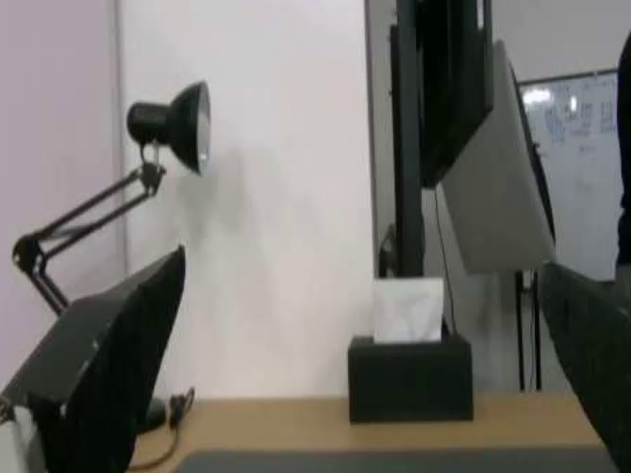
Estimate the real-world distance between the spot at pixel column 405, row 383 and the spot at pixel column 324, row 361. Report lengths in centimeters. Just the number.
22.8
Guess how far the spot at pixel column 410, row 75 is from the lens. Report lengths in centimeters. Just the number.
102.1
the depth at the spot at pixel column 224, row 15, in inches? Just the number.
38.4
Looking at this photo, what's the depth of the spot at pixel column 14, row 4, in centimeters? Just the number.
100.8
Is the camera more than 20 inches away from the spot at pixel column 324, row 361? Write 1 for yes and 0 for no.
1
